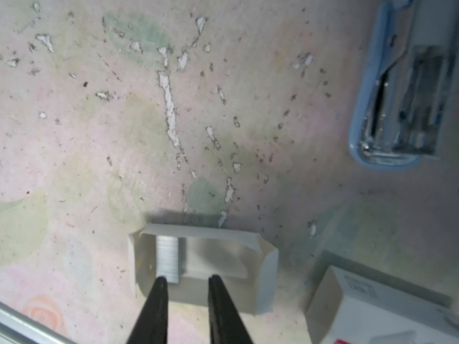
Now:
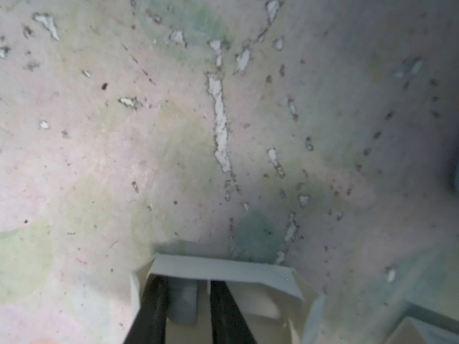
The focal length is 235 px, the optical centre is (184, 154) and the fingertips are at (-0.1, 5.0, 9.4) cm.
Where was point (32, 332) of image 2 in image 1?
[31, 290]
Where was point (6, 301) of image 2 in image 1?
[11, 261]
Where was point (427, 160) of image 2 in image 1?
[327, 131]
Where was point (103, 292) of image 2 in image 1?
[87, 252]
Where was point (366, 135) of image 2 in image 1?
[278, 113]
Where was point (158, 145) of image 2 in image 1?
[125, 127]
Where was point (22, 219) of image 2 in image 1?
[25, 191]
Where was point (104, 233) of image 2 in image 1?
[87, 200]
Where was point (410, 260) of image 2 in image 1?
[327, 215]
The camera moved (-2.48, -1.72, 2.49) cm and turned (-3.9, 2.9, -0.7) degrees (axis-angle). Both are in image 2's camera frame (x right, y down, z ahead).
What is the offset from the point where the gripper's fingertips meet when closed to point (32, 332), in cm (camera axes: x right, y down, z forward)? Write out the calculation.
Same point in image 1: (31, 290)
Lens distortion: small
Without the rotation = (31, 290) rotated by (3.9, -2.9, 0.7) degrees = (18, 272)
Parallax in y = 272 - 332 = -60 px
Pixels from centre = 272 - 154 = 118 px
Depth = (focal length · move down - pixels from centre · move ahead) / parallax = (235 · (-1.72) - 118 · 2.49) / (-60) = (-404.2 - 293.82) / (-60) = -698.02 / (-60) = 11.6 cm
Right of the camera ≈ -7.6 cm
Down from the camera ≈ 8.3 cm
From the fingertips = (right, down, depth) - fingertips = (-7.6, 8.3, 11.6) - (-0.1, 5.0, 9.4) = (-7.5, 3.3, 2.2) cm
Between the fingers? no
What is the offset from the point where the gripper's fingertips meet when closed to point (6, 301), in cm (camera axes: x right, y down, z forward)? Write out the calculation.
Same point in image 1: (11, 261)
Lens distortion: small
Without the rotation = (11, 261) rotated by (3.9, -2.9, 0.7) degrees = (-4, 244)
Parallax in y = 244 - 301 = -57 px
Pixels from centre = 244 - 154 = 90 px
Depth = (focal length · move down - pixels from centre · move ahead) / parallax = (235 · (-1.72) - 90 · 2.49) / (-57) = (-404.2 - 224.1) / (-57) = -628.3 / (-57) = 11.0 cm
Right of the camera ≈ -8.4 cm
Down from the camera ≈ 6.4 cm
From the fingertips = (right, down, depth) - fingertips = (-8.4, 6.4, 11.0) - (-0.1, 5.0, 9.4) = (-8.3, 1.4, 1.6) cm
Between the fingers? no
